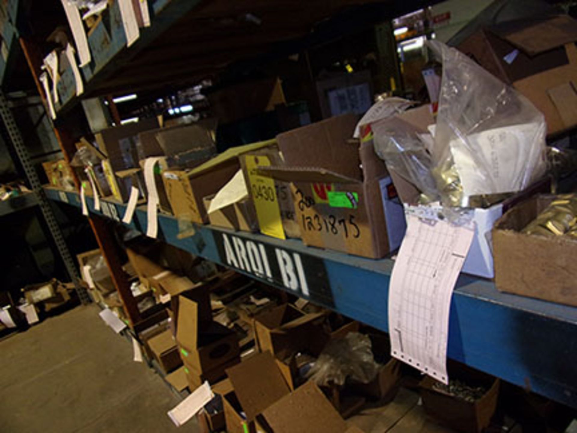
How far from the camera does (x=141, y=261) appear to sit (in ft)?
9.38

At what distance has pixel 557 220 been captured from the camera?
1.41 feet

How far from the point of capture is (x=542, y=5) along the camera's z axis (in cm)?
83

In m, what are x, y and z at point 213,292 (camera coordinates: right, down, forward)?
(-0.51, 0.51, 2.48)

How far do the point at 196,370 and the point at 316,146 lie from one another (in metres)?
1.42

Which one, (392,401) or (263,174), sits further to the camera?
(392,401)

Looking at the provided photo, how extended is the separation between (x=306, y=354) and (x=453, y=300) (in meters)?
1.46

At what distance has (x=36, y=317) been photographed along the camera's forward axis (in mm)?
3279

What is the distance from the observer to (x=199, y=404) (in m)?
1.66

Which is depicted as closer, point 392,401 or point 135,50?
point 135,50

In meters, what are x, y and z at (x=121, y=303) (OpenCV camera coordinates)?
(-1.20, 0.63, 2.64)

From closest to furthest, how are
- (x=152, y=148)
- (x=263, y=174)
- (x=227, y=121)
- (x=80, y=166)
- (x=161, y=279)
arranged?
(x=263, y=174)
(x=152, y=148)
(x=227, y=121)
(x=80, y=166)
(x=161, y=279)

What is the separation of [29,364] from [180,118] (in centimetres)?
219

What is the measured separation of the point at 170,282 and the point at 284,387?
1.45 meters

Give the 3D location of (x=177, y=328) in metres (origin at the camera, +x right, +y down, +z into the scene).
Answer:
(-0.55, 0.56, 1.82)

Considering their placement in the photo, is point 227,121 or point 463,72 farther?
point 227,121

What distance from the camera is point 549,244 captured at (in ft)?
1.25

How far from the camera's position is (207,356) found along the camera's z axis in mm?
1706

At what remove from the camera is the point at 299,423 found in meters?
1.23

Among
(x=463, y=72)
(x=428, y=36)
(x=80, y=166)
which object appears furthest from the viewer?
(x=428, y=36)

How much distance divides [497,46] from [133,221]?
1396 mm

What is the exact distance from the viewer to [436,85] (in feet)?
2.52

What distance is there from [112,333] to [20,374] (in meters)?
0.63
